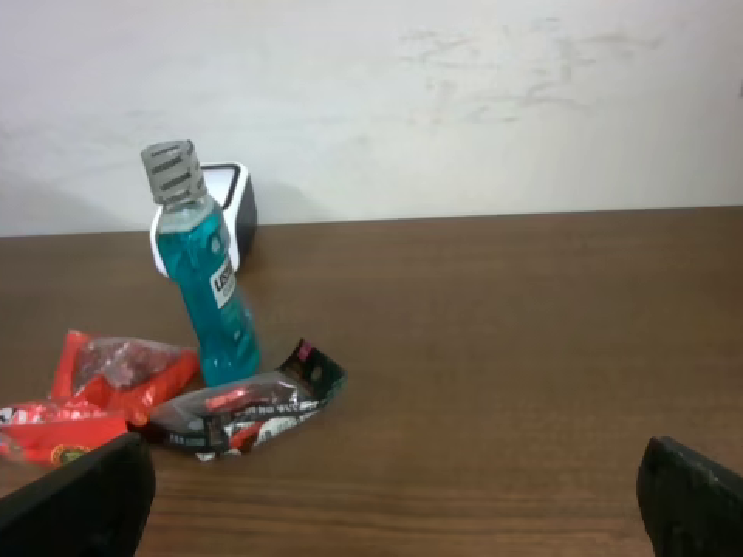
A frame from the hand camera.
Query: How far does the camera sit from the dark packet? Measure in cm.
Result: About 31.0 cm
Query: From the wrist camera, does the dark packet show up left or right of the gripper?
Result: Left
